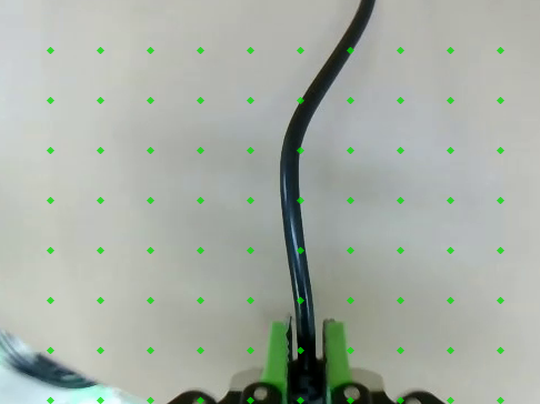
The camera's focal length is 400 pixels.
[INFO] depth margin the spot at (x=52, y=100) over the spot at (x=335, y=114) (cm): 3.3
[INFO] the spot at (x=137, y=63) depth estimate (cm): 22.8
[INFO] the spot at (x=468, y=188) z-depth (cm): 19.7
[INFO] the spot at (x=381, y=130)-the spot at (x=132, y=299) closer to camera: spot at (x=381, y=130)
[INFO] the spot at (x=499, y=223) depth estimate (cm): 19.4
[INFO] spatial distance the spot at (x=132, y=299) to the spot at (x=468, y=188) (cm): 20.8
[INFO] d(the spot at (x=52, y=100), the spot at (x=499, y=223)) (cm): 28.7
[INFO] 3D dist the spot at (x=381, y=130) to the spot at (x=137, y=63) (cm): 14.9
